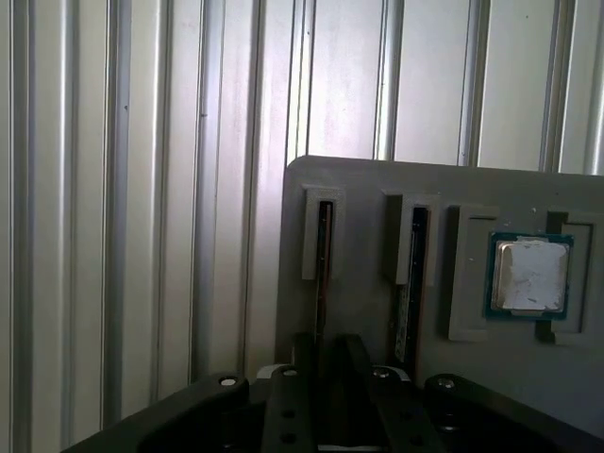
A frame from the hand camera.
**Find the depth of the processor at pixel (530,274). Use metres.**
0.154 m

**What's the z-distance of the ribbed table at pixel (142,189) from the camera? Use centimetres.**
16.4 cm

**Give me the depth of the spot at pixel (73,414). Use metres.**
0.170 m

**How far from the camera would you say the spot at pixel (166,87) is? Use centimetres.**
16.1 cm

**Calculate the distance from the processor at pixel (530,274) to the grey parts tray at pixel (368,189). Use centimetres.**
7.6 cm

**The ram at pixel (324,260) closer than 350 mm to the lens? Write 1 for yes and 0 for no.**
1

